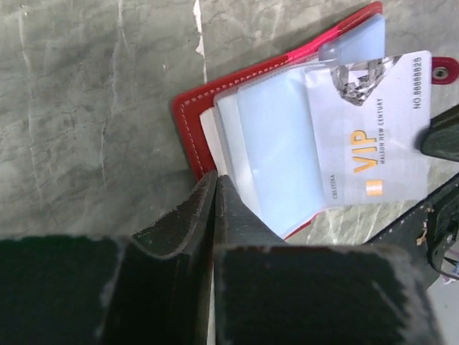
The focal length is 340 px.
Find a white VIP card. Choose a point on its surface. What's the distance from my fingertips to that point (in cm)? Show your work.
Where the fingertips would meet: pixel (217, 181), depth ≈ 14.9 cm
White VIP card: pixel (369, 122), depth ≈ 16.2 cm
Forward = object depth - fingertip depth = 16.2 - 14.9 = 1.3 cm
Right of the fingertips ≈ 7.3 cm
Down from the fingertips ≈ -2.7 cm
Distance = √(forward² + right² + down²) = √(1.3² + 7.3² + (-2.7)²) = 7.9 cm
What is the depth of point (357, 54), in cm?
18.5
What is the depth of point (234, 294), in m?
0.03
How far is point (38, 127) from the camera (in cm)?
11.4
